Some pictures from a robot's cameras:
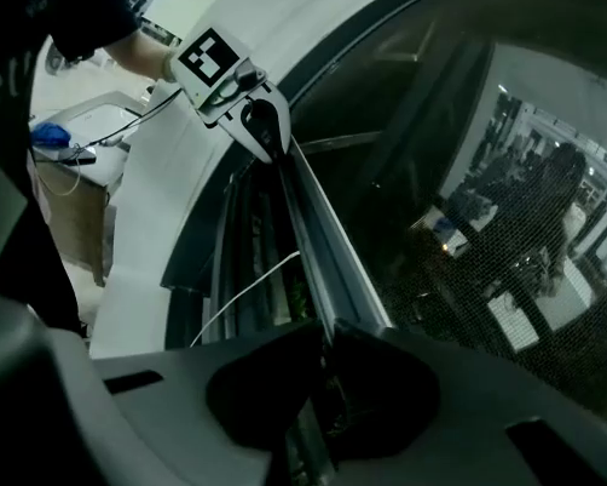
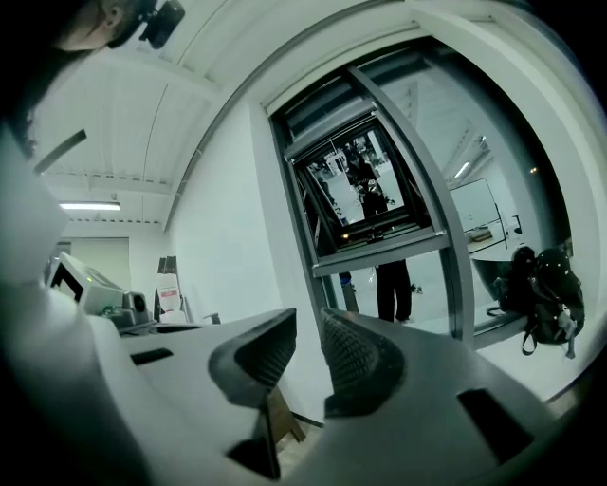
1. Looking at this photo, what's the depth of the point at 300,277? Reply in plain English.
The depth at the point at 300,277 is 32.1in.
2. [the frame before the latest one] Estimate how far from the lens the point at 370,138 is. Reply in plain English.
The photo places the point at 370,138 at a depth of 16.0in.
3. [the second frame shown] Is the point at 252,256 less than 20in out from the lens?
no
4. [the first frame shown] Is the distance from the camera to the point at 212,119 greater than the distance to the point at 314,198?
yes
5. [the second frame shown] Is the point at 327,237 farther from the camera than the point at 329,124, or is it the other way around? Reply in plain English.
Looking at the point at 327,237 and the point at 329,124, the one further back is the point at 327,237.
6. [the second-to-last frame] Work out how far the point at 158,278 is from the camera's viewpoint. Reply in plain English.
The distance between the camera and the point at 158,278 comes out to 28.7in.
